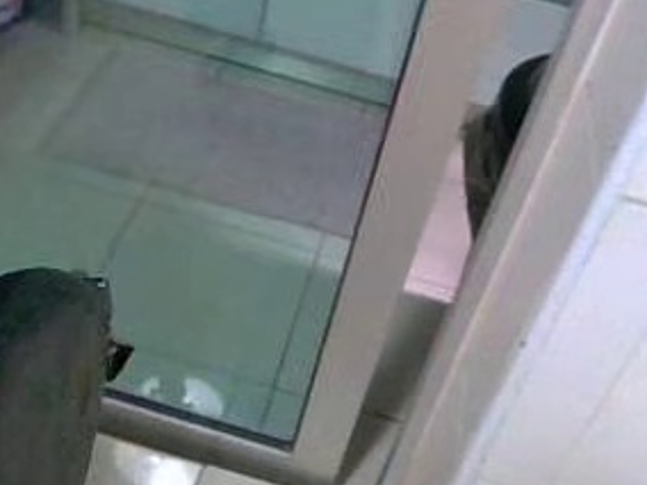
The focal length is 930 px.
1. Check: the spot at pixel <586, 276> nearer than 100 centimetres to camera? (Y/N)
Y.
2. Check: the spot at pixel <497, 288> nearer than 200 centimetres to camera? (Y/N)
Y.
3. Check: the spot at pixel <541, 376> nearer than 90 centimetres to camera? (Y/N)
Y.
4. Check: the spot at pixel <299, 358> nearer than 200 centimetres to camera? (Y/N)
Y.
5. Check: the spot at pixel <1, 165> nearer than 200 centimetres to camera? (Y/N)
Y.
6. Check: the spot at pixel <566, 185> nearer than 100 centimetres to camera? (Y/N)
Y.
